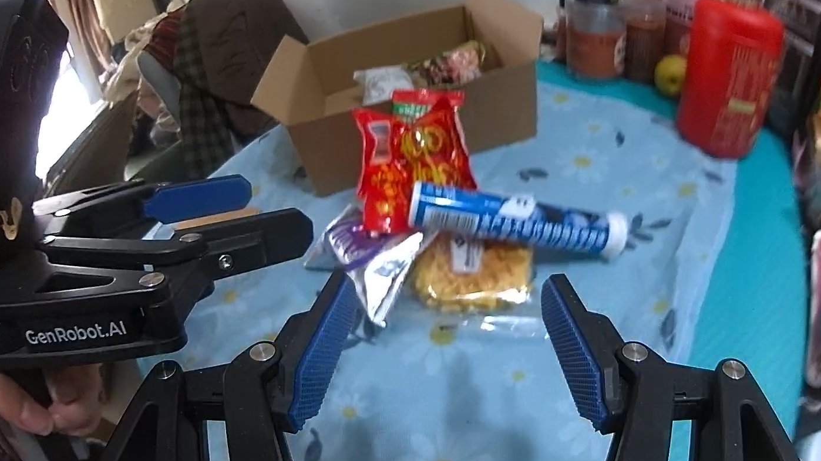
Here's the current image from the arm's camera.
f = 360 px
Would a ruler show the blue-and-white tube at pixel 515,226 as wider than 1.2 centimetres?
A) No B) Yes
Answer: B
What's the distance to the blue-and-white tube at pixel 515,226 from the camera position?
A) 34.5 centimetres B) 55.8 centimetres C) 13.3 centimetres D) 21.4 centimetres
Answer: D
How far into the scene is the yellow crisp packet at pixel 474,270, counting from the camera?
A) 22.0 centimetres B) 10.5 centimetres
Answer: A
